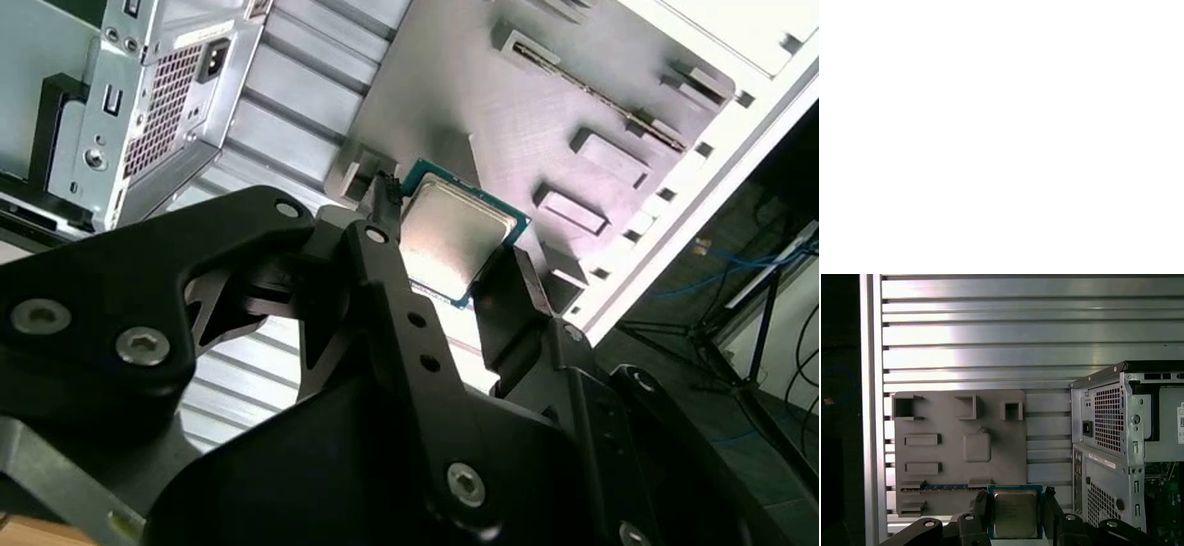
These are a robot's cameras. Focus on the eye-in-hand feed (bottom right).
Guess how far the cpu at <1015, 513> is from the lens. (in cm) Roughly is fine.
15 cm
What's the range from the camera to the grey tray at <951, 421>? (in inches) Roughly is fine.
15 in
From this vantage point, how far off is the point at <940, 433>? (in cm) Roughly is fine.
37 cm
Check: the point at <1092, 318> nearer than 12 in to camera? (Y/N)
N
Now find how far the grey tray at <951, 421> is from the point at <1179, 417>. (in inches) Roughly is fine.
12 in
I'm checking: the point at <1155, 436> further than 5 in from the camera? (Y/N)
Y
